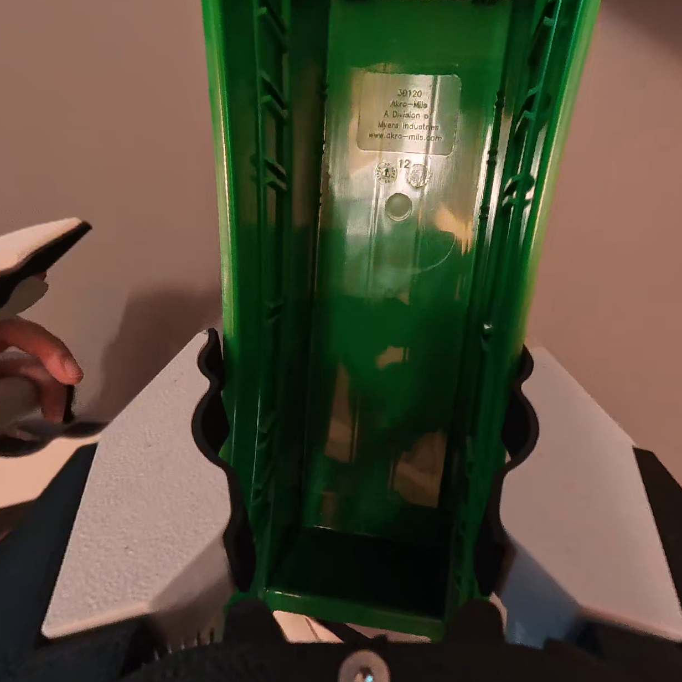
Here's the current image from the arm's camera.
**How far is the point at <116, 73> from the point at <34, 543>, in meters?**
0.349m.

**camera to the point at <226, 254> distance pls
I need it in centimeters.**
13.7cm.

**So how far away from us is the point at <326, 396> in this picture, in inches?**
8.6in.

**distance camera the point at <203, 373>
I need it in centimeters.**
10.8cm.

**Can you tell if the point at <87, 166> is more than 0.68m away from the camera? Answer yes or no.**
No.

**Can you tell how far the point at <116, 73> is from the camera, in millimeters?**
326mm.

